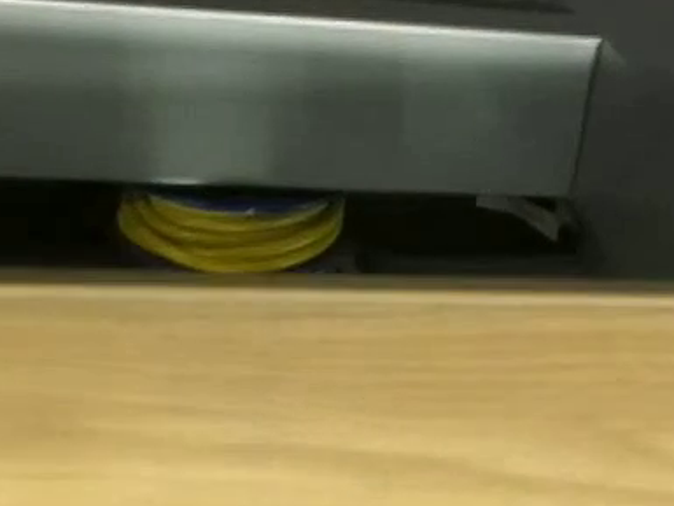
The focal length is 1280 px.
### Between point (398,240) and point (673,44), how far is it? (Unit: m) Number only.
0.33

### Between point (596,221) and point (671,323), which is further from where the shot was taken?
point (596,221)

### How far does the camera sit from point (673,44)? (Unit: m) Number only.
1.16

